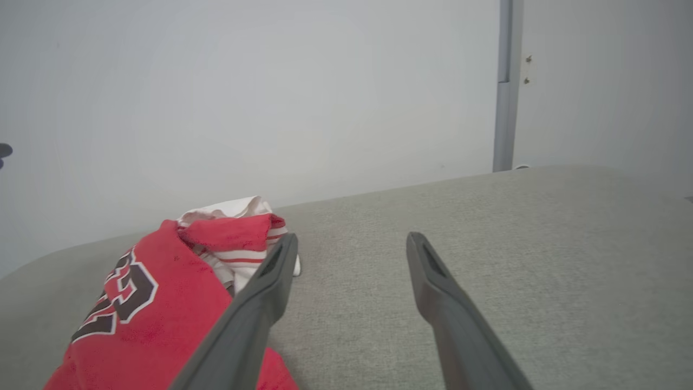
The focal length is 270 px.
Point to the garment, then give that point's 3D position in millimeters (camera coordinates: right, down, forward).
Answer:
(162, 303), at (-148, 88, 212)

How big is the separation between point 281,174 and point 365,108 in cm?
22.3

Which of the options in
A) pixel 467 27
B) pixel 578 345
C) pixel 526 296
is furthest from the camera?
pixel 467 27

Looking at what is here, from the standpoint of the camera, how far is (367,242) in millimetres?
289

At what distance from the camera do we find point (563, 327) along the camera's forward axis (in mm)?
174

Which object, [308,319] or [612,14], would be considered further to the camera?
[612,14]

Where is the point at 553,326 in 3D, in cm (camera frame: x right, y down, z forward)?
(14.0, 9.0, 17.6)

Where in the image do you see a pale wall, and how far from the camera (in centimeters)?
(243, 91), 49.9 centimeters

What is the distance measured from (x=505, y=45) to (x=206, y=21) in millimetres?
542

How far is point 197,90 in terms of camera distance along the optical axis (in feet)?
1.634

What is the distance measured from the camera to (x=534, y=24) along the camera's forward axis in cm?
48.0

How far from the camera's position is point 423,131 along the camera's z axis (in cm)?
52.6

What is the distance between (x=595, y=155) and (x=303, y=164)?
2.161 feet

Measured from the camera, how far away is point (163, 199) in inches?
23.79

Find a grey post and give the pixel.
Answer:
(503, 86)

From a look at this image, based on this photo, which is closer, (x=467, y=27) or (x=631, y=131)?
(x=467, y=27)

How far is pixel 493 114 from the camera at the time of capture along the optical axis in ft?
1.673

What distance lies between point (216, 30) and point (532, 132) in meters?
0.657

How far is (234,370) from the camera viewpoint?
0.205 ft

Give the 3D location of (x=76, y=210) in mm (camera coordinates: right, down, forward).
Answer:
(-653, 42, 624)
